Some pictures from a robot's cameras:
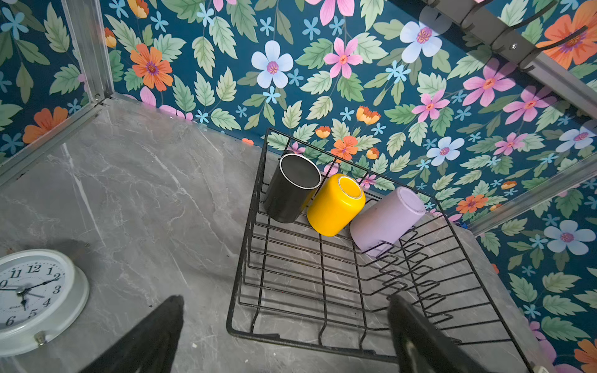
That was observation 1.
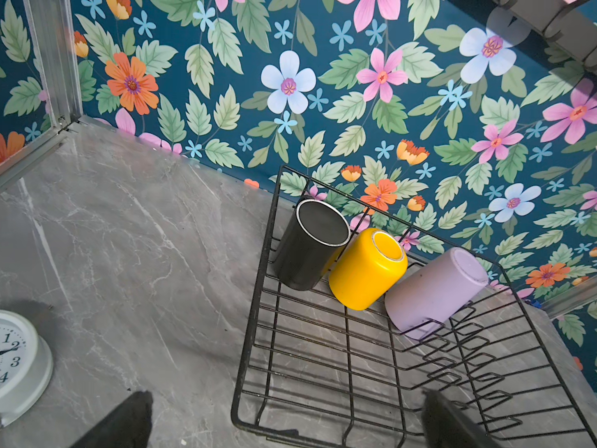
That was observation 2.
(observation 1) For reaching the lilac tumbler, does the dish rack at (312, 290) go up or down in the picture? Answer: up
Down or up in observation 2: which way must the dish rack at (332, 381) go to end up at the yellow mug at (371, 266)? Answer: up
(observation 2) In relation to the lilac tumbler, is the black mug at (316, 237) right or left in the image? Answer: left
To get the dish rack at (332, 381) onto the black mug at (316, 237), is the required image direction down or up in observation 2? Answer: up
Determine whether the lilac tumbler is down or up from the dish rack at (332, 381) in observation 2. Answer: up
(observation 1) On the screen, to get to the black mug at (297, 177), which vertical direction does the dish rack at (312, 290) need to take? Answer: up
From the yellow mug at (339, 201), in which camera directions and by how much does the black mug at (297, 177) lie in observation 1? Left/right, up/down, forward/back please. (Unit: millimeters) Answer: left: 73 millimetres, up: 37 millimetres and back: 15 millimetres
